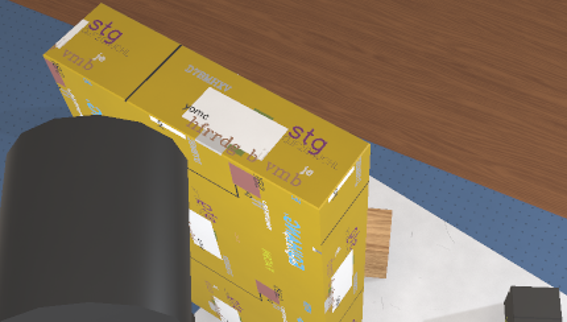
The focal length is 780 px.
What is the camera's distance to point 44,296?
0.321 m

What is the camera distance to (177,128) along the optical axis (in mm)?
454

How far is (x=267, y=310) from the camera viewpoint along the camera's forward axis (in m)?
0.609

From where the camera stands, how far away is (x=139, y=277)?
0.332 meters

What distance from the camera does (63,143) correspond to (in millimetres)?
364
